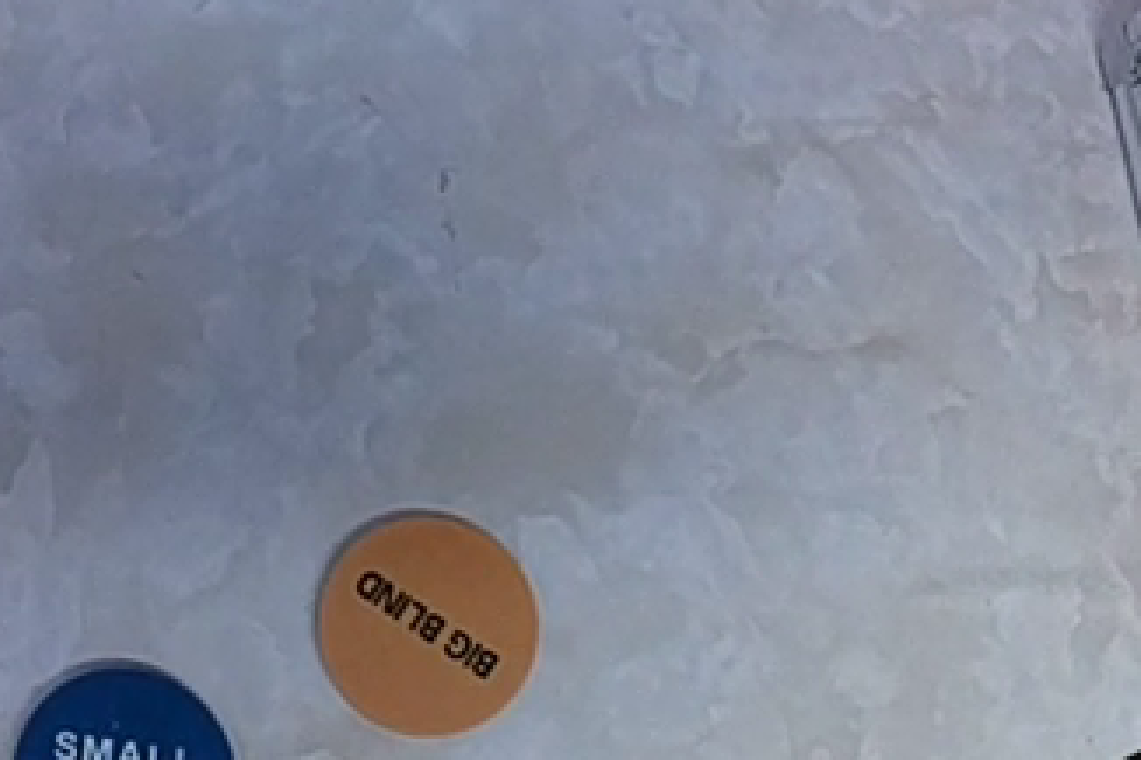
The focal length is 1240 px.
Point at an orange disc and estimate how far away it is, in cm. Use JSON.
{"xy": [421, 607], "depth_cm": 26.3}
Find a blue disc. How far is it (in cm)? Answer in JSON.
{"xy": [134, 747], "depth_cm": 23.8}
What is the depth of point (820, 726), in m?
0.272
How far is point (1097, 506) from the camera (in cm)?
30.8
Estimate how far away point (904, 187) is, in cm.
33.2
